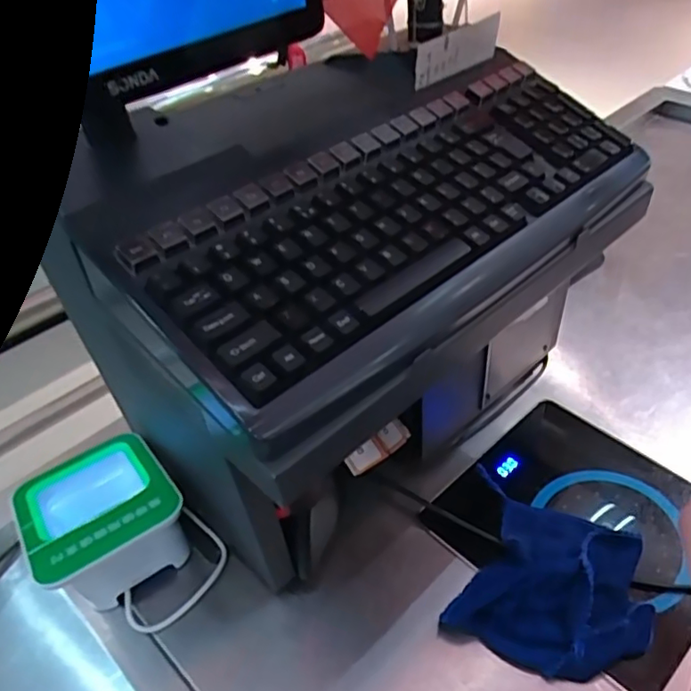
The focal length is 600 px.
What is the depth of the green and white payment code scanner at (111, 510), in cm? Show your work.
Edge pixels: (29, 570), (182, 494)
Actual size: about 13.5 cm
Size in the image = sqrt((182 - 29)^2 + (570 - 494)^2) = 171 px
Depth = focal length * actual size / size in the image = 600 * 13.5 / 171 = 47.4 cm
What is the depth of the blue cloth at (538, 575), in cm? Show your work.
Edge pixels: (478, 467), (641, 654)
Actual size: about 19.5 cm
Size in the image = sqrt((641 - 478)^2 + (654 - 467)^2) = 248 px
Depth = focal length * actual size / size in the image = 600 * 19.5 / 248 = 47.2 cm
